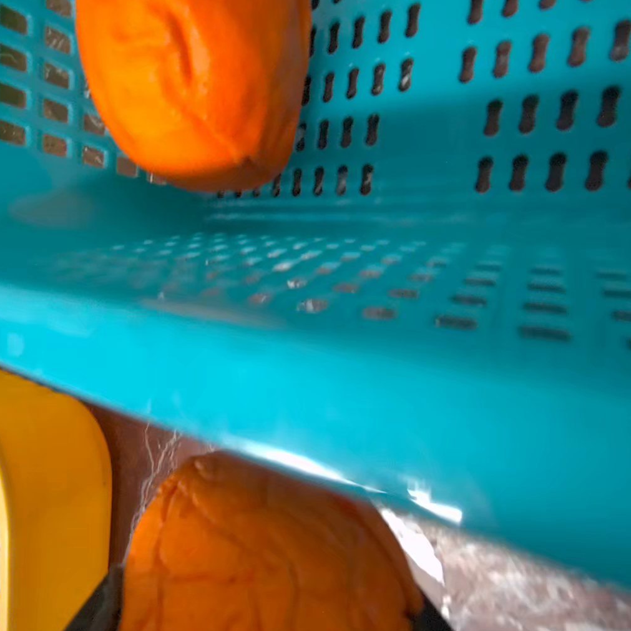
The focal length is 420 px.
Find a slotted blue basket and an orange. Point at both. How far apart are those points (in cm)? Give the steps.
Slotted blue basket: pixel (588, 188), depth ≈ 11.5 cm
Orange: pixel (193, 40), depth ≈ 10.5 cm
Offset in the image plane ≈ 11.1 cm
Depth offset = 11.5 - 10.5 = 1.0 cm
Distance = √(offset in the image plane² + depth offset²) = √(11.1² + 1.0²) = 11.1 cm
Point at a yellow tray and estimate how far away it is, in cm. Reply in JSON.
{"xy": [39, 432], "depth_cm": 19.4}
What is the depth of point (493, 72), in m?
0.125
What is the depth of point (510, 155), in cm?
12.3
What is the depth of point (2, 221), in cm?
13.5
